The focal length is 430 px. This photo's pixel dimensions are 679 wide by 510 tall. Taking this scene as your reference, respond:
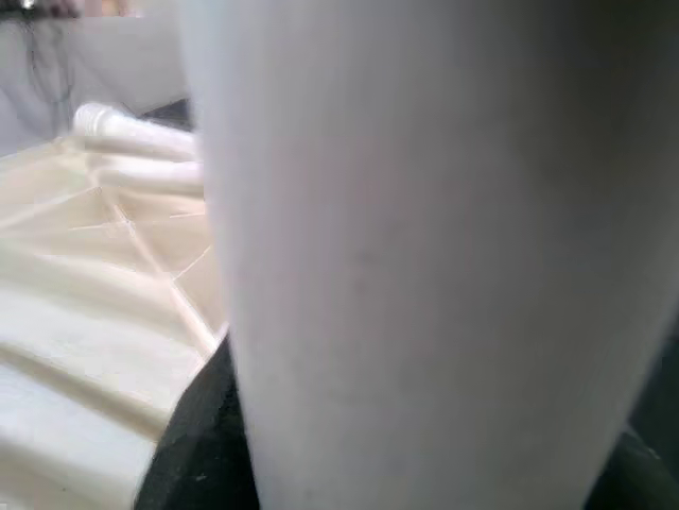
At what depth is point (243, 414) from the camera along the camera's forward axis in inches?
2.50

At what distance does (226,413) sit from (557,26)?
0.204ft

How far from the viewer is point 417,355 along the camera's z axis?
0.174ft

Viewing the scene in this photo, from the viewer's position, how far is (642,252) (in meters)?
0.052

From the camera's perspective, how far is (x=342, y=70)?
46 millimetres

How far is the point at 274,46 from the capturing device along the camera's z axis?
4.6 centimetres

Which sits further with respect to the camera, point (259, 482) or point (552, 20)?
point (259, 482)

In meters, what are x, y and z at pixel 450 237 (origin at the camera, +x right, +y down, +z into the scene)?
(0.013, -0.002, 0.048)

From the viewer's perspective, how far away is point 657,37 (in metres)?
0.044

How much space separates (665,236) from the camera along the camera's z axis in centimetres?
5.2

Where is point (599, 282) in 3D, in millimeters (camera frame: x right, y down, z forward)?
(31, 3, 51)

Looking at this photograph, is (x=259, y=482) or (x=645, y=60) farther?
(x=259, y=482)

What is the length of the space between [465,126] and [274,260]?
28 mm

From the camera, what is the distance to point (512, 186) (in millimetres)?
47

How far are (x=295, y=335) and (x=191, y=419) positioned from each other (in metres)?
0.021

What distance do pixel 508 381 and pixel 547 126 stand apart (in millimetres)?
31
